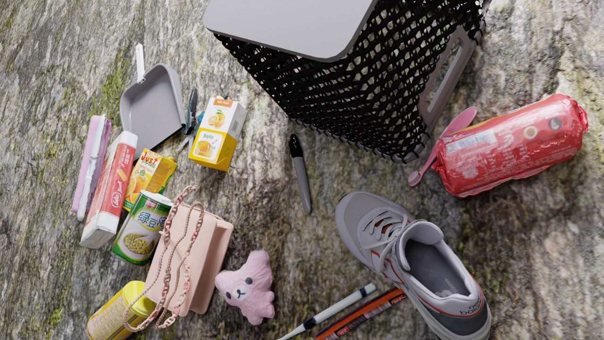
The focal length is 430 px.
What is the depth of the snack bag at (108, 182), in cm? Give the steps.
Endpoints: (124, 130), (95, 248)
True span: about 22.4 cm
Span in pixels = sqrt((124 - 95)^2 + (248 - 130)^2) = 122 px
Distance = focal length * true span / span in pixels = 430 * 22.4 / 122 = 79.0 cm
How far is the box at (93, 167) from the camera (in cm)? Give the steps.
Endpoints: (102, 114), (79, 220)
True span: about 21.0 cm
Span in pixels = sqrt((102 - 79)^2 + (220 - 114)^2) = 108 px
Distance = focal length * true span / span in pixels = 430 * 21.0 / 108 = 83.6 cm
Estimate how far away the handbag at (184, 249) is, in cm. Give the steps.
Endpoints: (195, 186), (129, 330)
True span: about 23.3 cm
Span in pixels = sqrt((195 - 129)^2 + (330 - 186)^2) = 158 px
Distance = focal length * true span / span in pixels = 430 * 23.3 / 158 = 63.4 cm
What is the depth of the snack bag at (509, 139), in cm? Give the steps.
Endpoints: (431, 168), (585, 111)
True span: about 19.1 cm
Span in pixels = sqrt((585 - 431)^2 + (168 - 111)^2) = 164 px
Distance = focal length * true span / span in pixels = 430 * 19.1 / 164 = 50.1 cm
